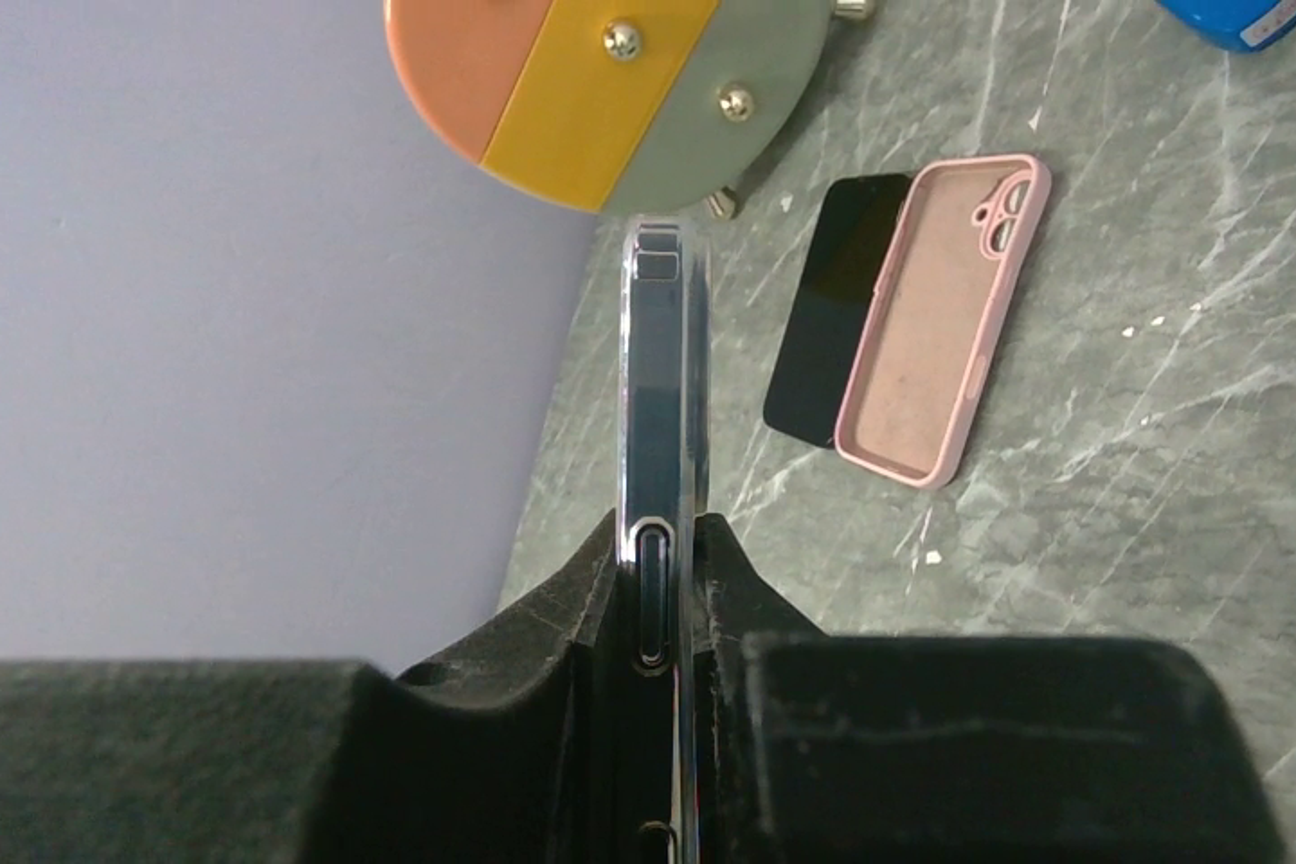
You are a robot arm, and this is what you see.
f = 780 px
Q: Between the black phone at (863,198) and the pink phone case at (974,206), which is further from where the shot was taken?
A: black phone
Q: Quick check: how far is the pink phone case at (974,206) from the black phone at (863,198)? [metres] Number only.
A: 0.08
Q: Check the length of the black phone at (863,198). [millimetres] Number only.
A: 148
